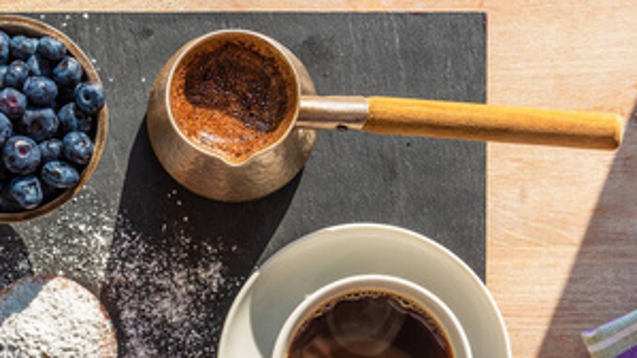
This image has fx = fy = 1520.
Give me a length estimate for the copper coffee pot.
A) 44 cm
B) 22 cm
=> B
How far back from the lens is the white saucer?
A) 73 cm
B) 37 cm
C) 18 cm
D) 9 cm
=> A
Can you tell how far the copper coffee pot is from the camera?
A) 37 cm
B) 70 cm
C) 20 cm
D) 131 cm
=> B
Depth of the pile of blueberries from the viewer?
A) 46 cm
B) 70 cm
=> B
